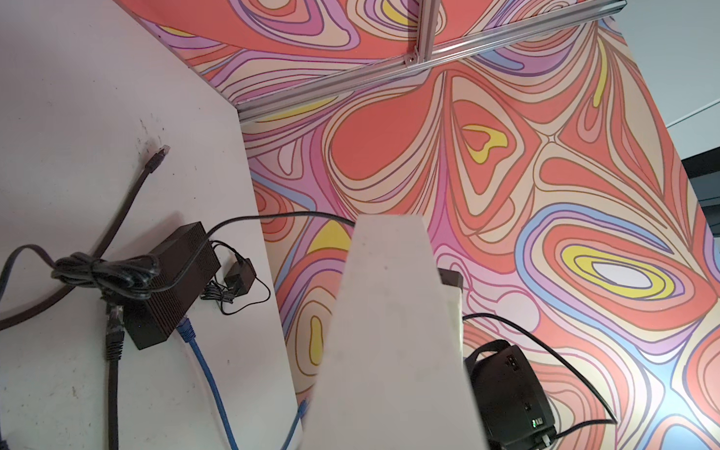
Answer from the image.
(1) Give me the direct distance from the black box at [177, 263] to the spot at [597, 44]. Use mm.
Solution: 953
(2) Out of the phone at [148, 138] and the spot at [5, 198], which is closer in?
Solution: not in frame
